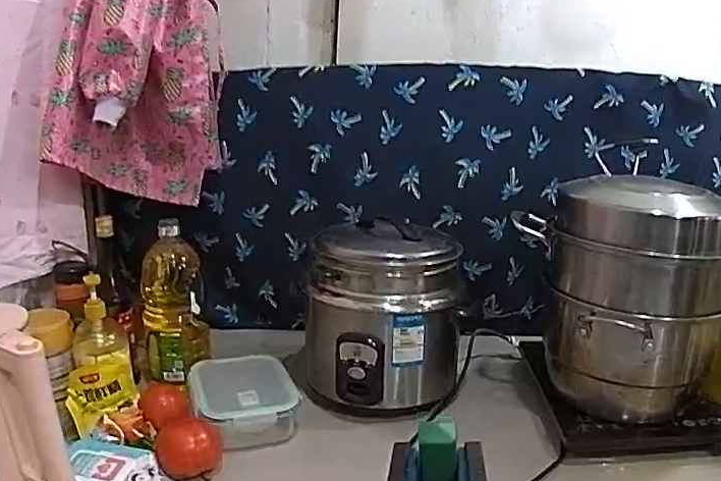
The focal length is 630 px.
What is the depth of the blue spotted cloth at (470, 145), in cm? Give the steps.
Physical size ≈ 41.4 cm
Edge pixels: (467, 287), (472, 66)
Size in pixels = √((472 - 467)² + (287 - 66)²) = 221 px
Depth = focal length · physical size / size in pixels = 630 · 41.4 / 221 = 118.0 cm
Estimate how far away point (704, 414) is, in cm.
88.5
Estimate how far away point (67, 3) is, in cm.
82.1
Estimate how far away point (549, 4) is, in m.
1.12
